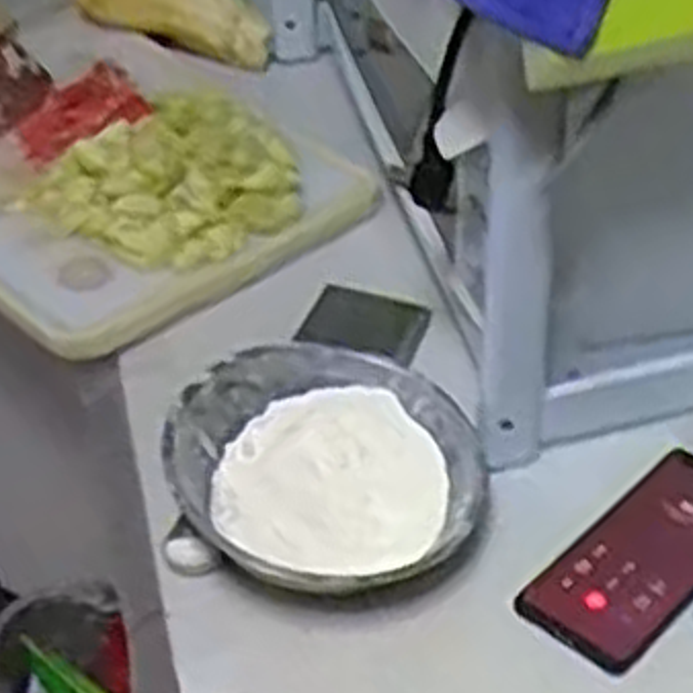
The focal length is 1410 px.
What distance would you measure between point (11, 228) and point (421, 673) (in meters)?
0.47

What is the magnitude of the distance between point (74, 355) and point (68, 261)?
0.10m

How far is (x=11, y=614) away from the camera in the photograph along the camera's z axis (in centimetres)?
139.2

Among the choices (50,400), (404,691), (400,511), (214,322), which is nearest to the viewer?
(404,691)

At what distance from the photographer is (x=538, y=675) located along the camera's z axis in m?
0.75

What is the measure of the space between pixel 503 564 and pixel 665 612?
3.77 inches

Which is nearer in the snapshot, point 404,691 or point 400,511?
point 404,691

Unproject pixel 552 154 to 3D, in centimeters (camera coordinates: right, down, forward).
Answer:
(10.4, -9.7, 71.8)

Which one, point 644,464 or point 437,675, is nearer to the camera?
point 437,675

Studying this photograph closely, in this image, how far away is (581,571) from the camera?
80.4 cm

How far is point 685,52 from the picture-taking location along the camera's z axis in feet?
2.19

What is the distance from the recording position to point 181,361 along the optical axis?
1.00 metres

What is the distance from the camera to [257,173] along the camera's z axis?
106.2 cm

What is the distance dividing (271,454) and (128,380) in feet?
0.55

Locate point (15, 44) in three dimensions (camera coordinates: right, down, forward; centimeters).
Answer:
(-24.1, -22.0, 106.4)

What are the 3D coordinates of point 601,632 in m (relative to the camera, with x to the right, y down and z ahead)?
(0.142, 0.159, 0.771)

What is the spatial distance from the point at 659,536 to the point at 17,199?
1.738 ft

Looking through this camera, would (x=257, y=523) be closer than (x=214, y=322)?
Yes

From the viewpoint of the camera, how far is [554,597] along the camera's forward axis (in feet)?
2.59

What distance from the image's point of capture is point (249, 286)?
102.0 cm

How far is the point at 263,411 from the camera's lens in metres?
0.86

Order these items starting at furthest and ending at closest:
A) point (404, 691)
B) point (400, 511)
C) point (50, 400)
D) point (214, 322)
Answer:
point (50, 400), point (214, 322), point (400, 511), point (404, 691)

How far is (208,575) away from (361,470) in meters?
0.11
